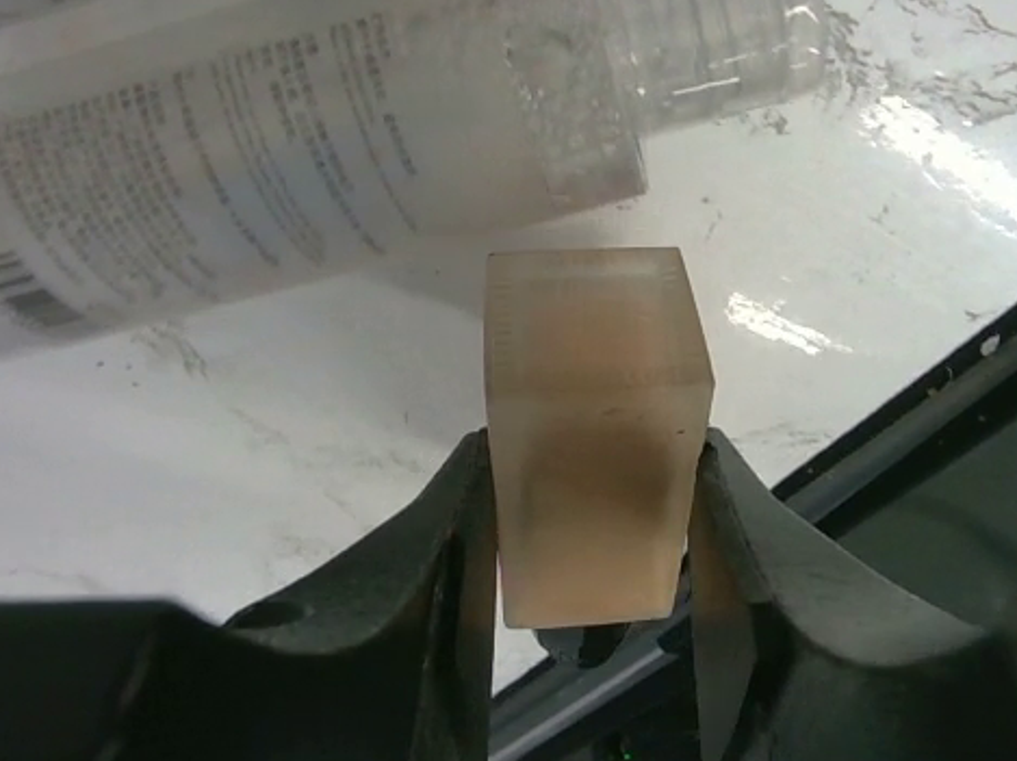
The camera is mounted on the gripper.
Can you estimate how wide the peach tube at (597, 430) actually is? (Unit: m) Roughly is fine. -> Close to 0.03 m.
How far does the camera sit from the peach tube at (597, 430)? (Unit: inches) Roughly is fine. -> About 5 in.
